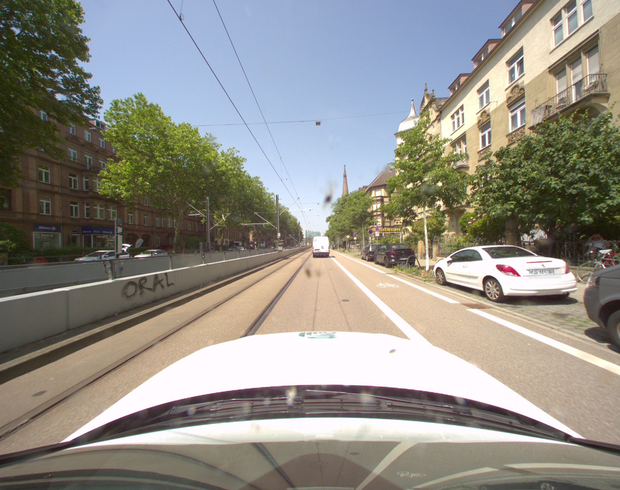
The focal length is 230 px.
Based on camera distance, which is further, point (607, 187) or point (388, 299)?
point (607, 187)

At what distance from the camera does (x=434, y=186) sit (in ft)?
34.1

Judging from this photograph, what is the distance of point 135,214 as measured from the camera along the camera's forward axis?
135ft

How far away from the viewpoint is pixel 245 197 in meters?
47.1

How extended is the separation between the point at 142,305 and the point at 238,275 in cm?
564

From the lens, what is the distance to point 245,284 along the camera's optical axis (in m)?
9.36

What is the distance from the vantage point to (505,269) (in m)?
5.64

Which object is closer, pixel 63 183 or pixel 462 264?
pixel 462 264

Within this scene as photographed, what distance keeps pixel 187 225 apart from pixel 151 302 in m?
58.5

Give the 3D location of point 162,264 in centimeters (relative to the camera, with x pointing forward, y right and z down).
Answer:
(1814, -1188, 164)

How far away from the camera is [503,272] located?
565cm

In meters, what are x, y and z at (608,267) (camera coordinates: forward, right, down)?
(3.23, 4.10, 0.32)

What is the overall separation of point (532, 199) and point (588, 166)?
162 cm

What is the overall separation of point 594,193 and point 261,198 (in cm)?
6098

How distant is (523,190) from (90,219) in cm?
4457

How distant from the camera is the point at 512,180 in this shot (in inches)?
359

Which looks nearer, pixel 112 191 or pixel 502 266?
pixel 502 266

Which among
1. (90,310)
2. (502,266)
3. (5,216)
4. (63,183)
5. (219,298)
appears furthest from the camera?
(63,183)

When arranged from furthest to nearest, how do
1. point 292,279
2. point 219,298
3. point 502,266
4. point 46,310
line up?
point 292,279, point 219,298, point 502,266, point 46,310

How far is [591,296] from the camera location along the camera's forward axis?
11.2ft

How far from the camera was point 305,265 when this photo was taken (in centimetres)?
1778

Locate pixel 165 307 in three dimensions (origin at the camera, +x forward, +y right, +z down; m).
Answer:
(5.65, -3.63, 1.53)

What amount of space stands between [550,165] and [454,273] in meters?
5.17
